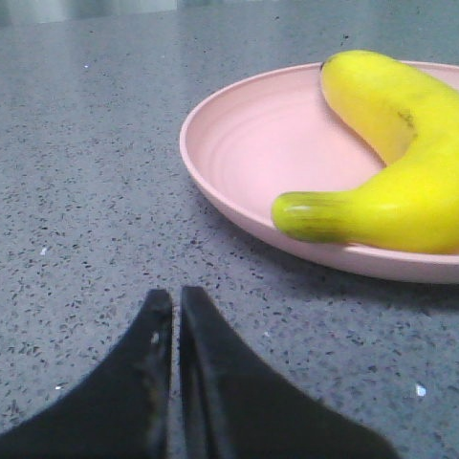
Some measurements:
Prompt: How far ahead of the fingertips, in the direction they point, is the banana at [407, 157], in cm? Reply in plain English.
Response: The approach-axis offset between the TCP and the banana at [407, 157] is 7.8 cm.

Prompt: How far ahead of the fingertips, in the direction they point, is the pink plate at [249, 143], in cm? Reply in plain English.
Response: The approach-axis offset between the TCP and the pink plate at [249, 143] is 17.6 cm.

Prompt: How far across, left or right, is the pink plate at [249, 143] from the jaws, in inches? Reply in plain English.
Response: Relative to the jaws, the side-to-side position of the pink plate at [249, 143] is 1.9 in to the right.

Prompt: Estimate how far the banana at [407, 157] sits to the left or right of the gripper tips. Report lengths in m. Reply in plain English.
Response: Taken left-right from the claw, the banana at [407, 157] is located 0.091 m to the right.

